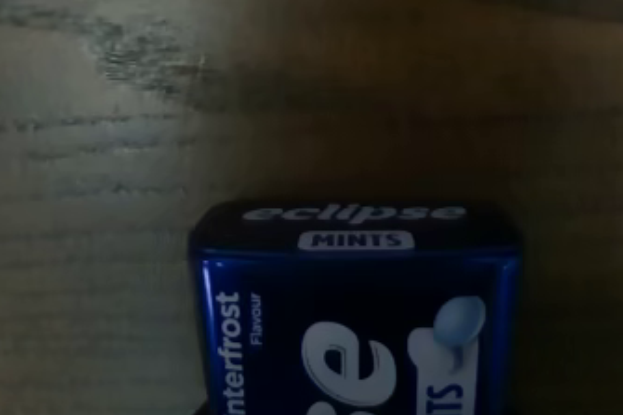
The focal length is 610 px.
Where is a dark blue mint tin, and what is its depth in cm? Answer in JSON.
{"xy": [356, 291], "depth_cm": 6.4}
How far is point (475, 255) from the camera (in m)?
0.064
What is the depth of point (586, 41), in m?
0.082
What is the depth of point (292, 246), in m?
0.066
